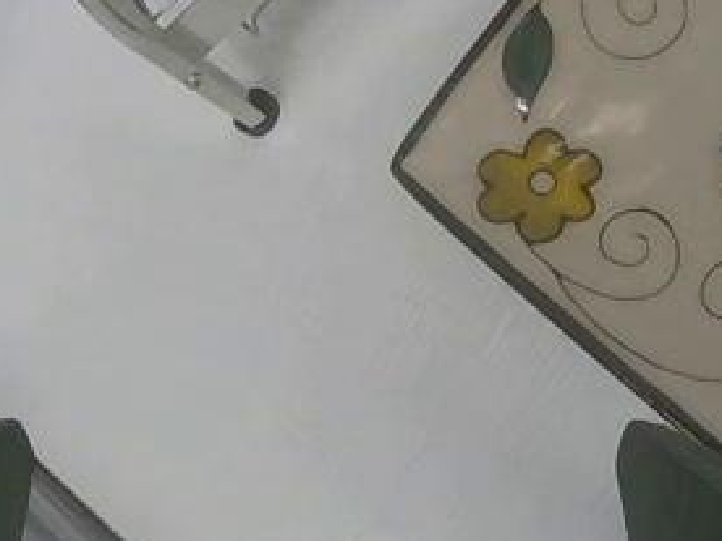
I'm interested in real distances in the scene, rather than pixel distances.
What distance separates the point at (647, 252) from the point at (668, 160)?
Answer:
about 4 cm
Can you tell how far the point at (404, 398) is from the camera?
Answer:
about 44 cm
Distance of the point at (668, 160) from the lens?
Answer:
about 39 cm
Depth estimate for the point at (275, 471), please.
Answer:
about 46 cm
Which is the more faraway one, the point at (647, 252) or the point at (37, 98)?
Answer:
the point at (37, 98)
